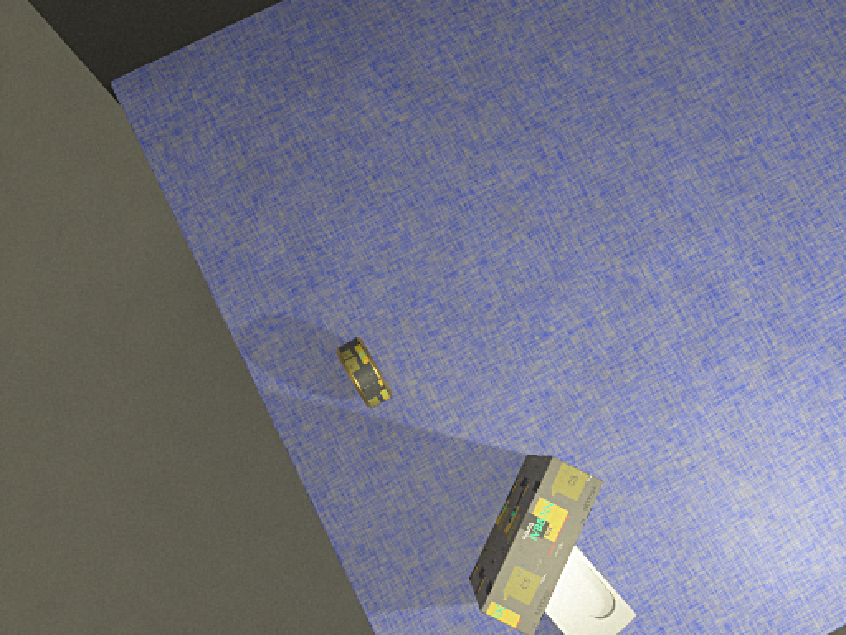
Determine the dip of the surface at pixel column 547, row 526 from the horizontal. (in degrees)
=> 0 degrees
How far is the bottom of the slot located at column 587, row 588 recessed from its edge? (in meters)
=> 0.013 m
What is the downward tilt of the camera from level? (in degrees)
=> 81 degrees
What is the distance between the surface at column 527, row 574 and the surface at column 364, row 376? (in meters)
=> 0.301 m
